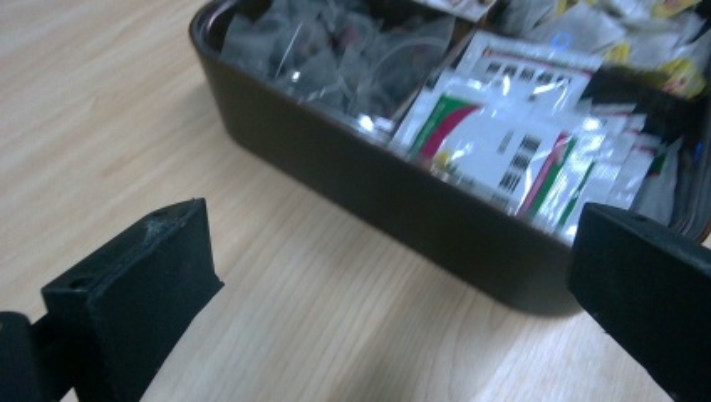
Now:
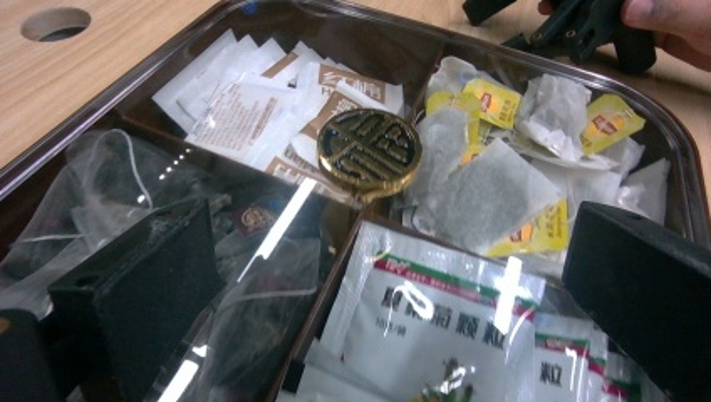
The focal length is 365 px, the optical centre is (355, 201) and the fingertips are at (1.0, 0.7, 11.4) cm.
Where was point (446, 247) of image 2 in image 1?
[534, 45]
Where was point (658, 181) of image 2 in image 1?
[706, 41]
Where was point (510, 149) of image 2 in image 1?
[588, 10]
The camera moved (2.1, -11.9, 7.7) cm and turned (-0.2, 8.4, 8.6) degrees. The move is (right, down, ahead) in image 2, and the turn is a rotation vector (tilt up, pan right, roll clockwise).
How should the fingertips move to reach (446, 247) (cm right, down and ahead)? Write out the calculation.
In image 1: (534, 45)
Lens distortion: small
With the camera's turn undone = (534, 45) rotated by (0.2, -8.4, -8.6) degrees = (449, 32)
Shift in y = 32 - 247 = -215 px
Pixels from centre = 32 - 201 = -169 px
Depth = (focal length × move down - pixels from centre × move ahead) / shift = (365 × (-11.9) - (-169) × 7.7) / (-215) = (-4343.5 - (-1301.3)) / (-215) = -3042.2 / (-215) = 14.1 cm
Right of the camera = (x - centre x) × depth / focal length = (446 - 355) × 14.1 / 365 = 3.5 cm
Down from the camera = (y - centre y) × depth / focal length = (247 - 201) × 14.1 / 365 = 1.8 cm
Offset = (right, down, depth) - fingertips = (3.5, 1.8, 14.1) - (1.0, 0.7, 11.4) = (2.5, 1.1, 2.7) cm
Between the fingers? no
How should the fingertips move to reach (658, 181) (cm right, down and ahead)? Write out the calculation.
In image 1: (706, 41)
Lens distortion: small
With the camera's turn undone = (706, 41) rotated by (0.2, -8.4, -8.6) degrees = (592, 16)
Shift in y = 16 - 181 = -165 px
Pixels from centre = 16 - 201 = -185 px
Depth = (focal length × move down - pixels from centre × move ahead) / shift = (365 × (-11.9) - (-185) × 7.7) / (-165) = (-4343.5 - (-1424.5)) / (-165) = -2919 / (-165) = 17.7 cm
Right of the camera = (x - centre x) × depth / focal length = (658 - 355) × 17.7 / 365 = 14.7 cm
Down from the camera = (y - centre y) × depth / focal length = (181 - 201) × 17.7 / 365 = -1.0 cm
Offset = (right, down, depth) - fingertips = (14.7, -1.0, 17.7) - (1.0, 0.7, 11.4) = (13.7, -1.7, 6.3) cm
Between the fingers? no
